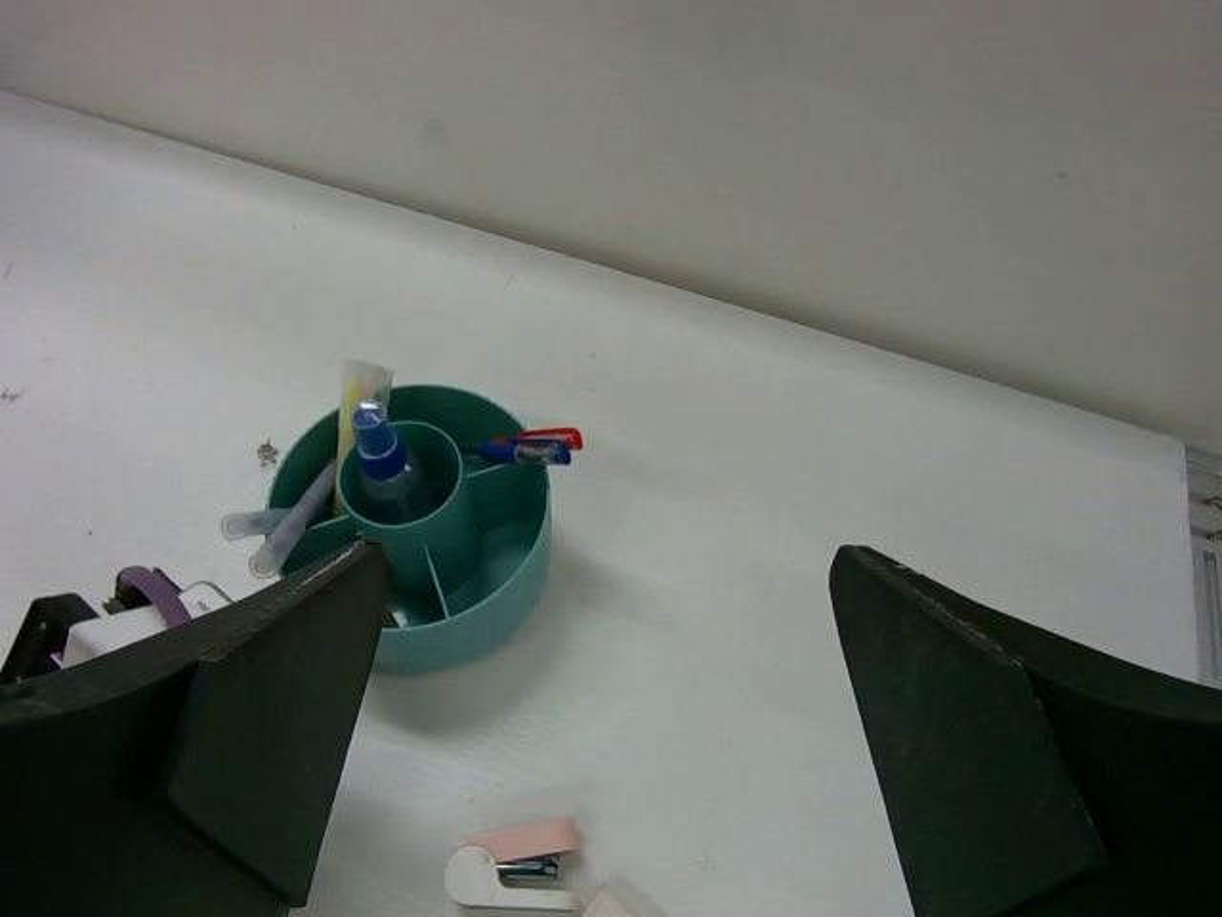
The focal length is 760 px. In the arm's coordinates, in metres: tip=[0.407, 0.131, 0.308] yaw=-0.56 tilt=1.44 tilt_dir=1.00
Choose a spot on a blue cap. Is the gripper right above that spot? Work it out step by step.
Blue cap: at (379, 449)
Going straight down, the gripper lands at: (579, 809)
Offset right in the image ≈ -0.101 m
Offset up in the image ≈ 0.134 m
Image right, in the arm's axes = (cos(yaw), sin(yaw)) = (cos(-0.56), sin(-0.56)) = (0.847, -0.531)
Image up, in the arm's axes = (-sin(yaw), cos(yaw)) = (0.531, 0.847)
Move = offset right × image right + offset up × image up = -0.101 × (0.847, -0.531) + 0.134 × (0.531, 0.847) = (-0.014, 0.167) m
Goal = tip + move = (0.407, 0.131) + (-0.014, 0.167) = (0.393, 0.298) m
Distance to move = √((-0.014)² + 0.167²) = 0.168 m
Lined up (within 0.02 m)? 0.168 ≥ 0.02, so no
